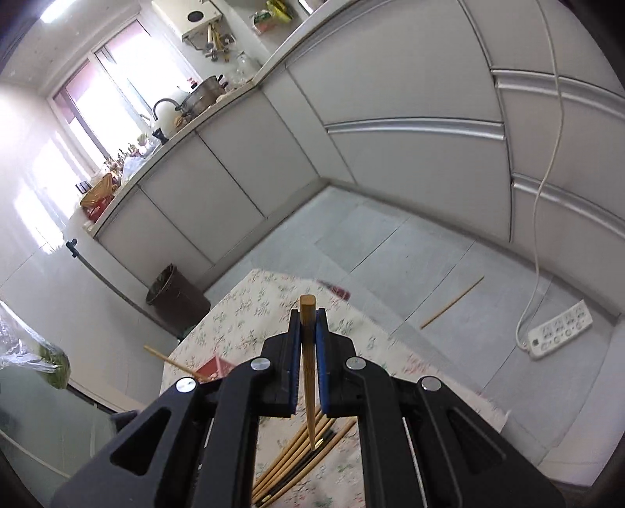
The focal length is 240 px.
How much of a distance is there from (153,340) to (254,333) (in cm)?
79.9

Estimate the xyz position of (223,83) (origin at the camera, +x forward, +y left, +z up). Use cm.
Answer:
(111.0, 51.6, 106.5)

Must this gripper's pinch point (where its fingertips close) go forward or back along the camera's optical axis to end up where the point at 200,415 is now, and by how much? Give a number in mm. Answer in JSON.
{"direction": "back", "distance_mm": 75}

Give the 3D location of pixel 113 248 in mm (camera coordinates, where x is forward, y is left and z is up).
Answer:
(1011, 1078, 55)

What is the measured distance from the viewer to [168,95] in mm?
1100

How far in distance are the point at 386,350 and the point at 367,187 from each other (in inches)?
32.41

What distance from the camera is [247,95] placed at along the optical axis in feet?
3.322

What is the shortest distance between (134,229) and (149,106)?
42.23 inches

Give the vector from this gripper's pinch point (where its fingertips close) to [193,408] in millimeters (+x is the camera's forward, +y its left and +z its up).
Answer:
(-77, 33, -5)

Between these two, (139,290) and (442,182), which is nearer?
(442,182)

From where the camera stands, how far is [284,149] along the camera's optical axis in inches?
48.21

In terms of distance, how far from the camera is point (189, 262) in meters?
1.256

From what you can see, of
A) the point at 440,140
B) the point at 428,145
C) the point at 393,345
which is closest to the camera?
the point at 393,345

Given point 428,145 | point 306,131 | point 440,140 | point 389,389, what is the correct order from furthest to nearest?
point 306,131
point 428,145
point 440,140
point 389,389

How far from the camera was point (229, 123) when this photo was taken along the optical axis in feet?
3.423

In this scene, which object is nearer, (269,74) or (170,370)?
(170,370)

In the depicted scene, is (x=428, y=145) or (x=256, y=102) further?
(x=256, y=102)

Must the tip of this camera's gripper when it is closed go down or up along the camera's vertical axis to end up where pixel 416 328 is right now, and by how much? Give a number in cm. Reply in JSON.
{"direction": "down", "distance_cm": 15.1}

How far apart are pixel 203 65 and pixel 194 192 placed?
41.99 inches

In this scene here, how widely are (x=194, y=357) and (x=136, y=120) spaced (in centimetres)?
179.9

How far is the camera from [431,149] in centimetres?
52.0

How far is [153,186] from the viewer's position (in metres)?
1.005

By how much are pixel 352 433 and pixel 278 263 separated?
937 mm

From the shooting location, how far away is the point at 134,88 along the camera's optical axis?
3.724ft

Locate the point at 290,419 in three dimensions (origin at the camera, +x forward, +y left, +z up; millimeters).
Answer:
(323, 28, -258)

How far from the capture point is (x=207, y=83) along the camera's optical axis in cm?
102.7

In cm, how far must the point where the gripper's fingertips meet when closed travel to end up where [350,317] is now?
28.5
